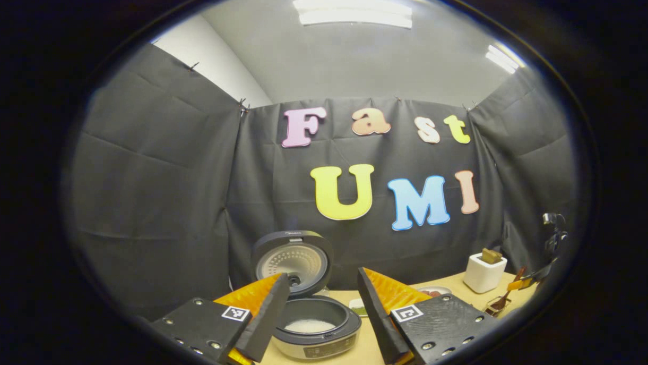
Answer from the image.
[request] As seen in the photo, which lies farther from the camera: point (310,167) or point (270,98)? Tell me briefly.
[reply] Point (270,98).
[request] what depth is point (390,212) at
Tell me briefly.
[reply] It's 34.7 inches away.
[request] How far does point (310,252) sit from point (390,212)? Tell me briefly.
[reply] Just about 24.0 inches.
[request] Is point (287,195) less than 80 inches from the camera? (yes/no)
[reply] Yes.
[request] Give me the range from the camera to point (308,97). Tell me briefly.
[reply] Close to 108.8 inches.
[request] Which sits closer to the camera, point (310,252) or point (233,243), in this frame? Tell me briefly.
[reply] Point (310,252) is closest.
